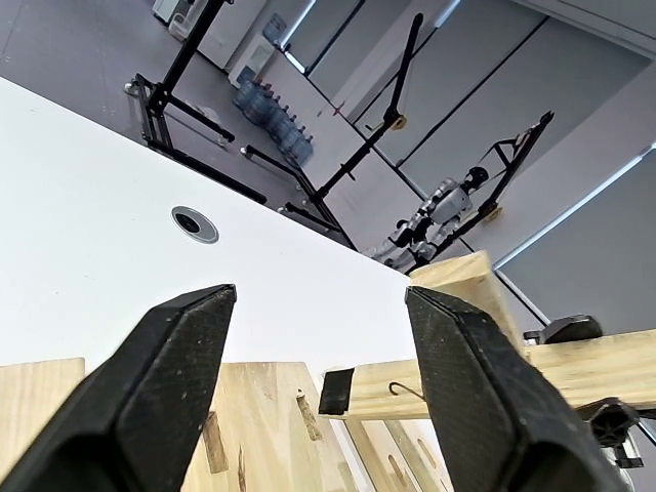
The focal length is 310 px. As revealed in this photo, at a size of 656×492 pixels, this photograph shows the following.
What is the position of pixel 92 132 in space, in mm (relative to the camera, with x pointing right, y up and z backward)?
(-262, 152, -348)

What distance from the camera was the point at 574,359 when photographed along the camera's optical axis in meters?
0.177

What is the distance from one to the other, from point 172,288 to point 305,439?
17.1 centimetres

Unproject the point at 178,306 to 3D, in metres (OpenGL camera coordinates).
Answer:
(-0.035, -0.009, -0.074)

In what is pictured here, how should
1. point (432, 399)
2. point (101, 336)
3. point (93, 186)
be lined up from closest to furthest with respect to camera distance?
point (432, 399) → point (101, 336) → point (93, 186)

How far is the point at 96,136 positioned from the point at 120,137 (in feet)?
0.114

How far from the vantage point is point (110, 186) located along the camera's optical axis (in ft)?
1.021

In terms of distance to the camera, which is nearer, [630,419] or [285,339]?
[630,419]

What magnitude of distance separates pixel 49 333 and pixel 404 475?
311 millimetres

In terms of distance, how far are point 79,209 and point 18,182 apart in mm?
42

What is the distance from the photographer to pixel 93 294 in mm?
225

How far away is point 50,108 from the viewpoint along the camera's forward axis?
324mm

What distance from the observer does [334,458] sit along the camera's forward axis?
0.244 m

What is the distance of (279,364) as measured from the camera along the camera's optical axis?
0.269 metres

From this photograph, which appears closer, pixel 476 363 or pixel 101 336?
pixel 476 363

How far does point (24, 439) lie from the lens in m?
0.131

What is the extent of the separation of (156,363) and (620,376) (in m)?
0.215

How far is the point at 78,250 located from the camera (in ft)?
0.785

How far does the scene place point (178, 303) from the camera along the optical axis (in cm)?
7.6

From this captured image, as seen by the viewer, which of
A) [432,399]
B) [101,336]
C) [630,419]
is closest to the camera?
[432,399]

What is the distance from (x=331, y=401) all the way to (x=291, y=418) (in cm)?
3.3

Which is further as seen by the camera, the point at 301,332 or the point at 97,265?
the point at 301,332

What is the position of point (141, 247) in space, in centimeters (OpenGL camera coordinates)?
(-17.1, 1.9, -28.8)
